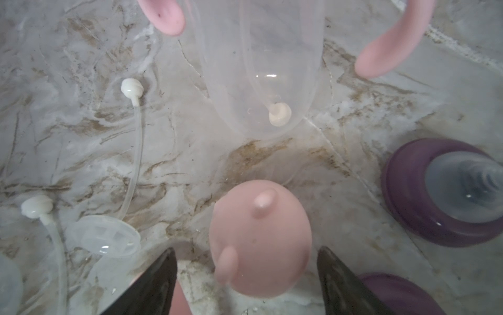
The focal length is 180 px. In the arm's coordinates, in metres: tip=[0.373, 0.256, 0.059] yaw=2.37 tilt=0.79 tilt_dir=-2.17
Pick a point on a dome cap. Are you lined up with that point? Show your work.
Dome cap: at (261, 240)
Where the gripper would land if it went straight down: (249, 257)
Gap right in the picture ≈ 0.008 m
Gap up in the picture ≈ 0.009 m
Picture right, in the arm's axes = (cos(yaw), sin(yaw)) = (cos(2.37), sin(2.37)) = (-0.717, 0.697)
Picture up, in the arm's axes = (-sin(yaw), cos(yaw)) = (-0.697, -0.717)
Move = gap right × picture right + gap up × picture up = 0.008 × (-0.717, 0.697) + 0.009 × (-0.697, -0.717) = (-0.012, -0.001) m
Target = tip + move = (0.373, 0.256) + (-0.012, -0.001) = (0.361, 0.255) m
Length of the move = √((-0.012)² + (-0.001)²) = 0.012 m
Lined up (within 0.02 m)? 0.012 < 0.02, so yes
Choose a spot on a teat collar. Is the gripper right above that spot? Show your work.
Teat collar: at (406, 190)
Where the gripper would land if it went straight down: (249, 257)
Gap right in the picture ≈ 0.099 m
Gap up in the picture ≈ 0.036 m
Picture right, in the arm's axes = (cos(yaw), sin(yaw)) = (cos(2.37), sin(2.37)) = (-0.717, 0.697)
Picture up, in the arm's axes = (-sin(yaw), cos(yaw)) = (-0.697, -0.717)
Move = gap right × picture right + gap up × picture up = 0.099 × (-0.717, 0.697) + 0.036 × (-0.697, -0.717) = (-0.096, 0.043) m
Target = tip + move = (0.373, 0.256) + (-0.096, 0.043) = (0.277, 0.299) m
Length of the move = √((-0.096)² + 0.043²) = 0.105 m
Lined up (within 0.02 m)? 0.105 ≥ 0.02, so no
